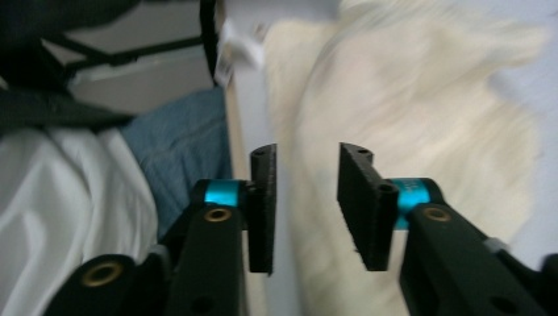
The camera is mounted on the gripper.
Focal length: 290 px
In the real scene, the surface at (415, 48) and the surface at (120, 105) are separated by one hundred twenty-four centimetres, point to point.
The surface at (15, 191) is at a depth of twenty-one centimetres.
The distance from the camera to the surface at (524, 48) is twenty-one centimetres.
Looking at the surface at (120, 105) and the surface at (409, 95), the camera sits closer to the surface at (409, 95).
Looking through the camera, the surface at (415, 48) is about twenty-two centimetres away.
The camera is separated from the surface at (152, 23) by one hundred forty-five centimetres.
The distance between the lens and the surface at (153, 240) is twenty-five centimetres.
